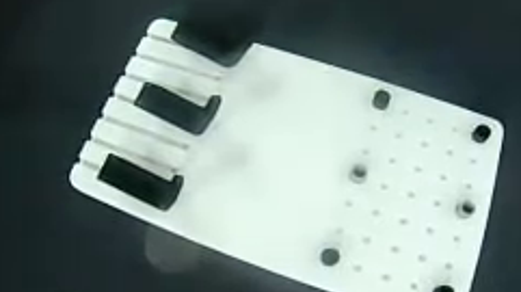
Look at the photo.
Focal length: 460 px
the board seen at (x=299, y=156) breadth:
15.8cm
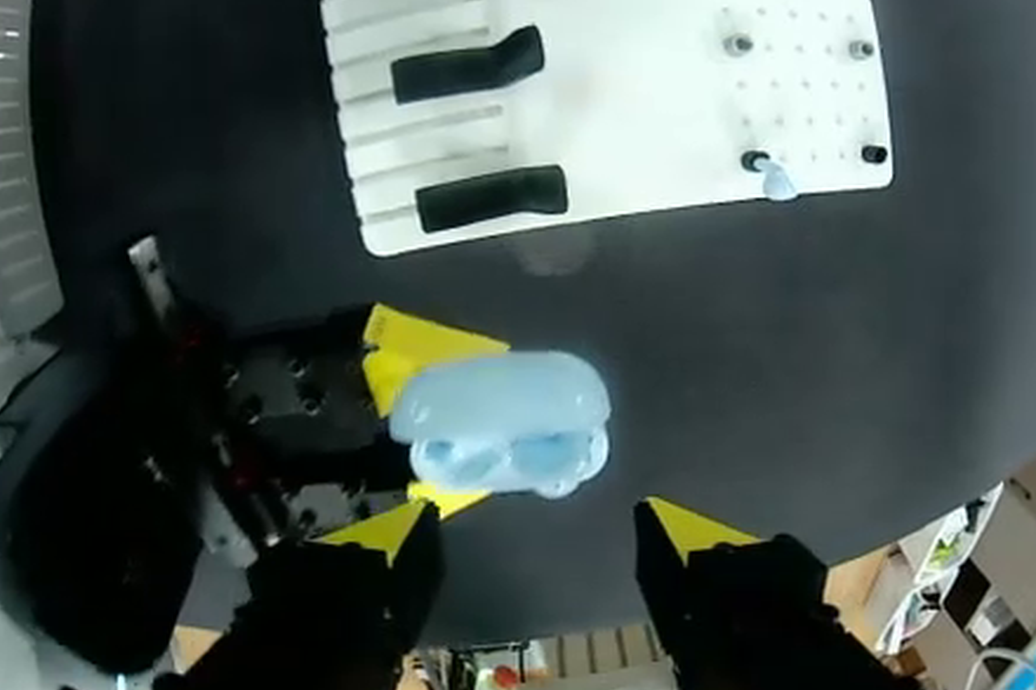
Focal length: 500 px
the light blue earbud case seen at (x=519, y=427) breadth:
4.7cm
